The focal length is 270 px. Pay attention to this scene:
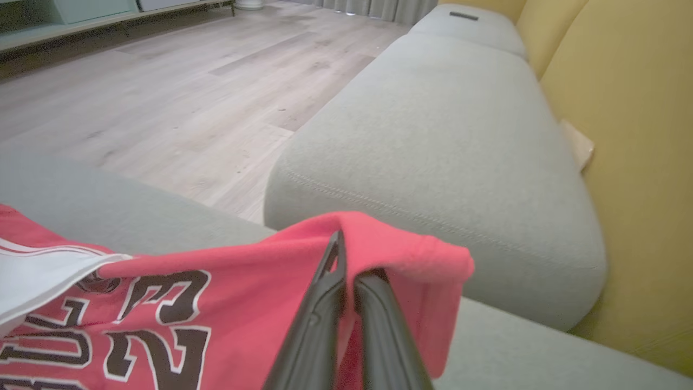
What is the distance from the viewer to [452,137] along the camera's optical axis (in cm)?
48.1

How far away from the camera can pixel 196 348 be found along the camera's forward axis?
144 mm

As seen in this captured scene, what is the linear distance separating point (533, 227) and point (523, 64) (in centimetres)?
89.8

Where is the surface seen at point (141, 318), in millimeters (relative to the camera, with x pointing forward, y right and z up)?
(150, -118, -58)

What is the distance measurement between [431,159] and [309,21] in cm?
276.0

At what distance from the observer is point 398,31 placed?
8.440 ft

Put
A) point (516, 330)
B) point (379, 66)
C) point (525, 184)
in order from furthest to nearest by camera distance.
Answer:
point (379, 66), point (525, 184), point (516, 330)

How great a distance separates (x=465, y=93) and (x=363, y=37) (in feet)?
6.854

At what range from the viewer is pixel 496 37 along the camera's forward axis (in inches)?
45.89

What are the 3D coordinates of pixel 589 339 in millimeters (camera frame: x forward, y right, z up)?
(402, 381, -191)

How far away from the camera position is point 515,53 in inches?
42.31

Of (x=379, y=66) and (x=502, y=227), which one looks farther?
(x=379, y=66)

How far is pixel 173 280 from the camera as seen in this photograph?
15.4 cm

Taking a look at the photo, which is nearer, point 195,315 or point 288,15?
point 195,315

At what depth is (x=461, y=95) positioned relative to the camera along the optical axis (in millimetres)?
616

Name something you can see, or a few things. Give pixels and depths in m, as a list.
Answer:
- red garment (216, 281): 0.145 m

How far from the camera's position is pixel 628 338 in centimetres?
34.6

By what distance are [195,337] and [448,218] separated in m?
0.335
